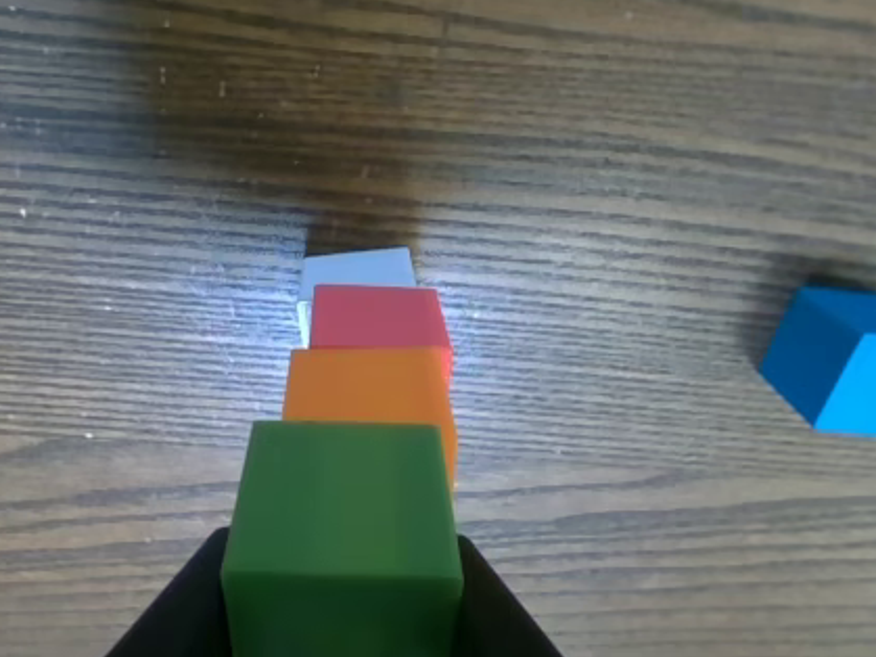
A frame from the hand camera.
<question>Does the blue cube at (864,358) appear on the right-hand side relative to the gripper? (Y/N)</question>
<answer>Y</answer>
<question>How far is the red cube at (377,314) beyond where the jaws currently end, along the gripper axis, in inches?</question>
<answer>1.8 in</answer>
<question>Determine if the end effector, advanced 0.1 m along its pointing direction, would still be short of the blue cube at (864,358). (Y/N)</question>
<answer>N</answer>
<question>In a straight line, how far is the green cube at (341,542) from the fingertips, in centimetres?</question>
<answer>2.1 cm</answer>
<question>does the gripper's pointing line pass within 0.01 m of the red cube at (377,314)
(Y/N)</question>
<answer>N</answer>
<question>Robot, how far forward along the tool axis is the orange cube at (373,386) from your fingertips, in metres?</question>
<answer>0.024 m</answer>
